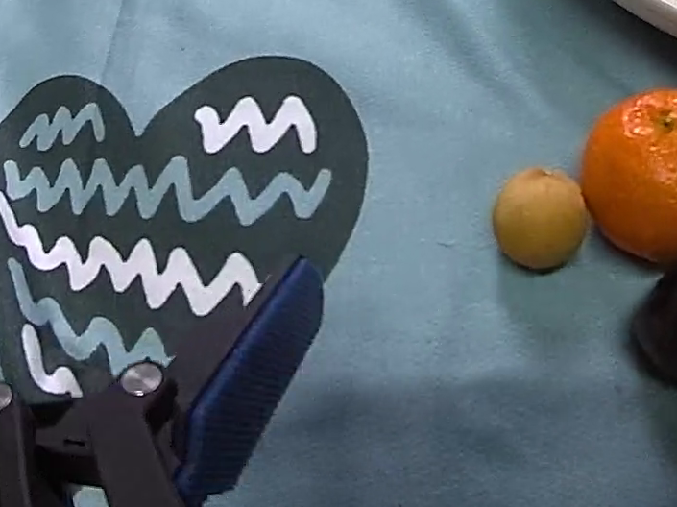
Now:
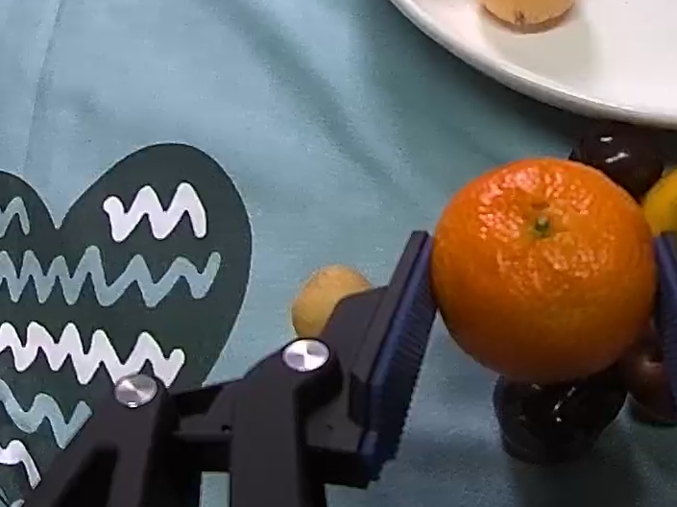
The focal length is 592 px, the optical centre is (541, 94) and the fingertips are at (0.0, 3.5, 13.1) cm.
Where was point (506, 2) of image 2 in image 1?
out of view
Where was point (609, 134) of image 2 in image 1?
out of view
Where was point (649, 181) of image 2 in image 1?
out of view
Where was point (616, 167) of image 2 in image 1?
out of view
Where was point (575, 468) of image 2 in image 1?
out of view
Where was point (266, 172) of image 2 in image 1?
[387, 90]
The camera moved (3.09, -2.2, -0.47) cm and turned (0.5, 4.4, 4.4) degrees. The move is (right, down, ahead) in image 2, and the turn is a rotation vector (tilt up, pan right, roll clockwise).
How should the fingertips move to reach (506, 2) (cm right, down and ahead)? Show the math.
In image 1: out of view, so can't triangulate
Depth: about 22.2 cm
Right of the camera = (x - centre x) * depth / focal length = (506 - 541) * 22.2 / 592 = -1.3 cm
Down from the camera = (y - centre y) * depth / focal length = (2 - 94) * 22.2 / 592 = -3.4 cm
From the fingertips = (right, down, depth) - fingertips = (-1.3, -3.4, 22.2) - (0.0, 3.5, 13.1) = (-1.3, -6.9, 9.1) cm
Is that point where the fingertips would close? no
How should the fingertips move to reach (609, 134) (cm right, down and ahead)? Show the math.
In image 1: out of view, so can't triangulate
Depth: about 18.4 cm
Right of the camera = (x - centre x) * depth / focal length = (609 - 541) * 18.4 / 592 = 2.1 cm
Down from the camera = (y - centre y) * depth / focal length = (134 - 94) * 18.4 / 592 = 1.2 cm
From the fingertips = (right, down, depth) - fingertips = (2.1, 1.2, 18.4) - (0.0, 3.5, 13.1) = (2.1, -2.3, 5.3) cm
Is that point where the fingertips would close? no
